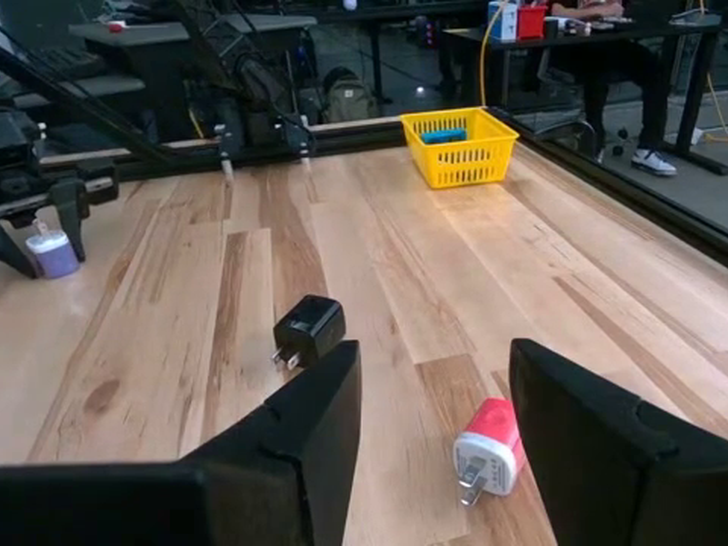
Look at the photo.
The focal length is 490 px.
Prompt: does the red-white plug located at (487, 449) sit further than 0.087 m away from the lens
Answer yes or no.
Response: Yes

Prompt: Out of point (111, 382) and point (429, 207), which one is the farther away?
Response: point (429, 207)

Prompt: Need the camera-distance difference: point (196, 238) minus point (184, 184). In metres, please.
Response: -0.171

